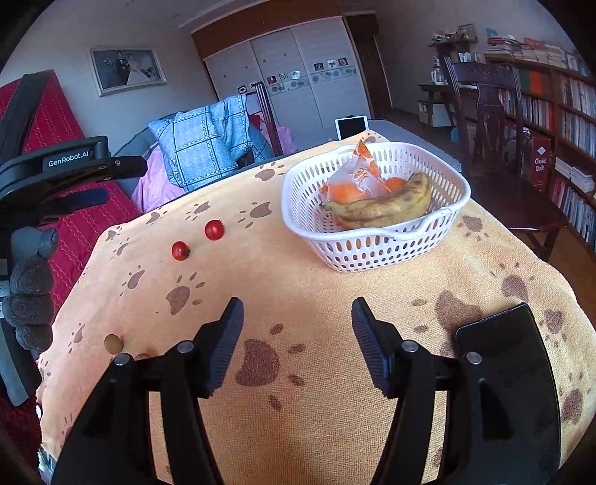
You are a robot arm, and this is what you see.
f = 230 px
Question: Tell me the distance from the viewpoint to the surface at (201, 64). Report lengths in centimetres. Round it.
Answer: Close to 268 centimetres.

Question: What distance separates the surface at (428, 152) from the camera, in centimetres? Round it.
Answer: 20 centimetres, roughly.

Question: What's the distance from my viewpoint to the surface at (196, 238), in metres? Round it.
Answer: It's roughly 0.35 metres from the lens.

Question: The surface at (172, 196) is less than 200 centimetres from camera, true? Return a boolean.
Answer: True

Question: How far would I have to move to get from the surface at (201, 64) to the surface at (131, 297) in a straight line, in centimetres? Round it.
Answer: Approximately 410 centimetres.

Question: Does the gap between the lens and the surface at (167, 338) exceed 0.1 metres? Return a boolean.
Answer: True

